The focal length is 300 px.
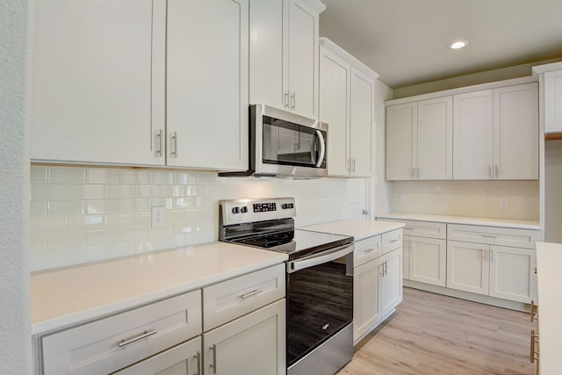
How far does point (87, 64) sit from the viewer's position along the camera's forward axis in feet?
3.72

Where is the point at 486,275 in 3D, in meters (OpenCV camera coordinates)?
(2.17, 0.93, 3.16)

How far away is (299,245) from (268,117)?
802mm

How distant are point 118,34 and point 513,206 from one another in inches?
161

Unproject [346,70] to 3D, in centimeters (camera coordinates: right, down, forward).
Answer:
(58, -103, 264)

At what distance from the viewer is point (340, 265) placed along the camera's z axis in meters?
2.03

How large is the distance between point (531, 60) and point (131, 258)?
430 centimetres

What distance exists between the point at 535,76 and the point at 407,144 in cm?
140

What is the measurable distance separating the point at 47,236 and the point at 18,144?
1.02 meters

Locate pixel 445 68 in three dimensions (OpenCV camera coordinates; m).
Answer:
(1.94, -1.41, 3.53)

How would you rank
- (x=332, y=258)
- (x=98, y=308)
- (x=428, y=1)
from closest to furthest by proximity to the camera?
(x=98, y=308) < (x=332, y=258) < (x=428, y=1)

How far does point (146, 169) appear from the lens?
1.54m

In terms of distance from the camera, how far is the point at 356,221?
3.05m

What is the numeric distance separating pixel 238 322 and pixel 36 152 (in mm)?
1010

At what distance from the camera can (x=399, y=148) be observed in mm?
4035

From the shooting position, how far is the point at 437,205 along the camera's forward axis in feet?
13.0

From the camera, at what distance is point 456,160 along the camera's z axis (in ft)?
11.8

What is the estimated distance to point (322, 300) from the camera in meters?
1.85

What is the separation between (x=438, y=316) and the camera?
291 centimetres

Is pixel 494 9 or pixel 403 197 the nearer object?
pixel 494 9

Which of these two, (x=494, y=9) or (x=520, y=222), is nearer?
(x=494, y=9)

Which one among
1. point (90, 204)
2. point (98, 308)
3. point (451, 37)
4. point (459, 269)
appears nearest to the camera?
point (98, 308)

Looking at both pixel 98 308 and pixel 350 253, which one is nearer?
pixel 98 308
